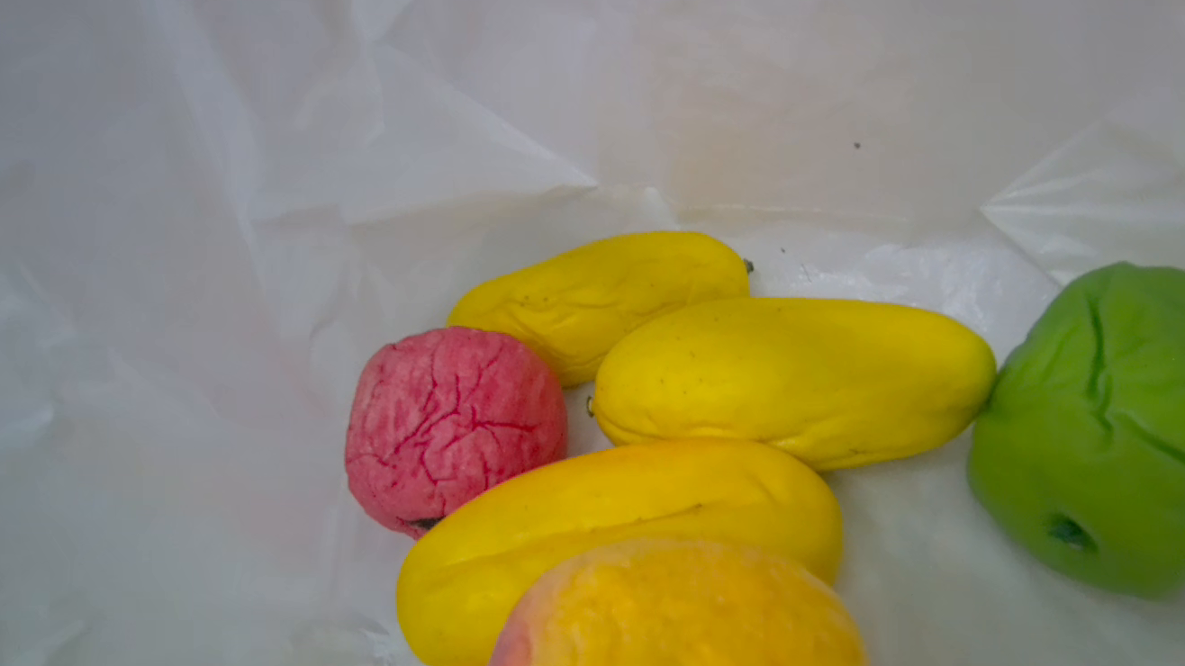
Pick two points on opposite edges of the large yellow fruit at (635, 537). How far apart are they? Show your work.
Physical size ≈ 12.1 cm
Edges: (397, 602), (826, 485)
Size in pixels = √((826 − 397)² + (602 − 485)²) = 445 px
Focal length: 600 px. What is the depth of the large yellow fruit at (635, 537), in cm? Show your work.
Distance = focal length × physical size / size in pixels = 600 × 12.1 / 445 = 16.3 cm
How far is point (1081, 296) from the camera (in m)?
0.159
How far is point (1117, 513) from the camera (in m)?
0.142
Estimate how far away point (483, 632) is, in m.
0.156
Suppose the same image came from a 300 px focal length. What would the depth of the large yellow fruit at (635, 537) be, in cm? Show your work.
Distance = focal length × physical size / size in pixels = 300 × 12.1 / 445 = 8.2 cm
